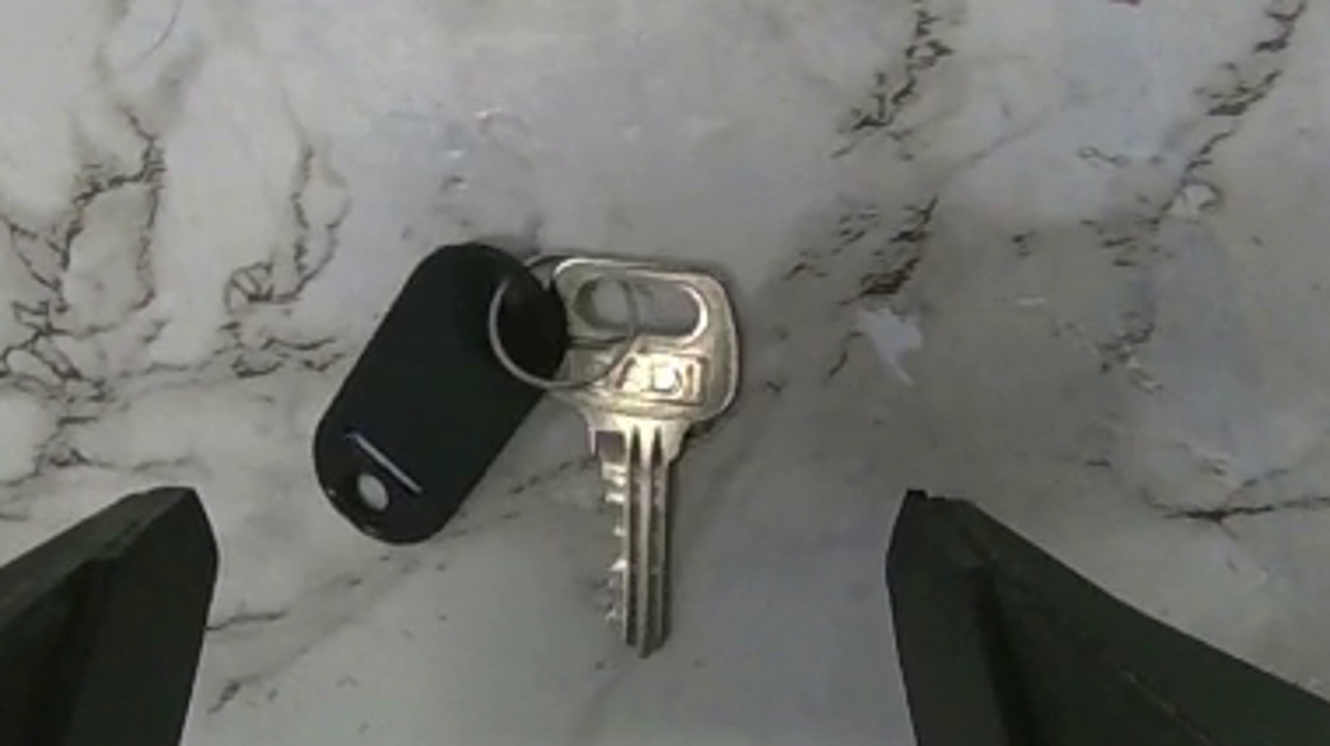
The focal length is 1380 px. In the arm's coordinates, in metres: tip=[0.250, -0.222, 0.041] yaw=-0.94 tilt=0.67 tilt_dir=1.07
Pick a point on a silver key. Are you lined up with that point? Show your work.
Silver key: at (663, 387)
Going straight down, the gripper lands at: (620, 450)
Offset right in the image ≈ 0.006 m
Offset up in the image ≈ 0.009 m
Image right, in the arm's axes = (cos(yaw), sin(yaw)) = (cos(-0.94), sin(-0.94)) = (0.590, -0.808)
Image up, in the arm's axes = (-sin(yaw), cos(yaw)) = (0.808, 0.590)
Move = offset right · image right + offset up · image up = 0.006 · (0.590, -0.808) + 0.009 · (0.808, 0.590) = (0.011, 0.000) m
Goal = tip + move = (0.250, -0.222) + (0.011, 0.000) = (0.261, -0.222) m
Distance to move = √(0.011² + 0.000²) = 0.011 m
Lined up (within 0.02 m)? 0.011 < 0.02, so yes
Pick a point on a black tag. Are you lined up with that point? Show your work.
Black tag: at (425, 415)
Going straight down, the gripper lands at: (620, 450)
Offset right in the image ≈ -0.025 m
Offset up in the image ≈ 0.003 m
Image right, in the arm's axes = (cos(yaw), sin(yaw)) = (cos(-0.94), sin(-0.94)) = (0.590, -0.808)
Image up, in the arm's axes = (-sin(yaw), cos(yaw)) = (0.808, 0.590)
Move = offset right · image right + offset up · image up = -0.025 · (0.590, -0.808) + 0.003 · (0.808, 0.590) = (-0.012, 0.022) m
Goal = tip + move = (0.250, -0.222) + (-0.012, 0.022) = (0.238, -0.200) m
Distance to move = √((-0.012)² + 0.022²) = 0.025 m
Lined up (within 0.02 m)? 0.025 ≥ 0.02, so no
